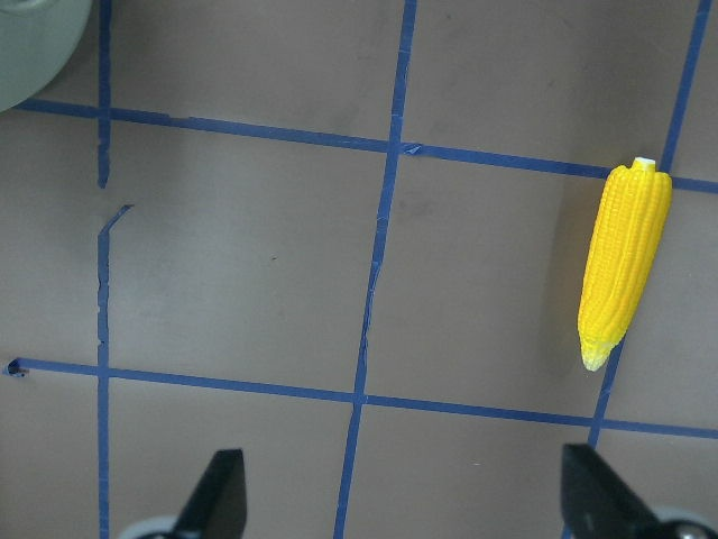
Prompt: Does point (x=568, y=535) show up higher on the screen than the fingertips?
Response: no

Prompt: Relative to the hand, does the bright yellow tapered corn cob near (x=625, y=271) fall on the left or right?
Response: right

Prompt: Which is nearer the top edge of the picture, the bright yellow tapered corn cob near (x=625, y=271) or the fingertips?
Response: the bright yellow tapered corn cob near (x=625, y=271)

